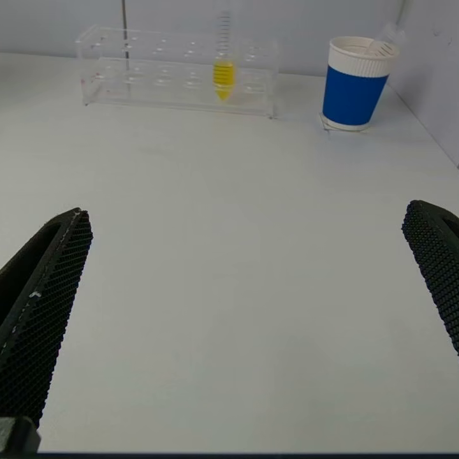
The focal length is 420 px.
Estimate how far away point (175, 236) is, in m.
0.326
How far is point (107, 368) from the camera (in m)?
0.234
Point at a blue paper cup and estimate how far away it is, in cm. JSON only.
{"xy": [357, 74], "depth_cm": 45.1}
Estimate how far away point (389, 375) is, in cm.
24.1
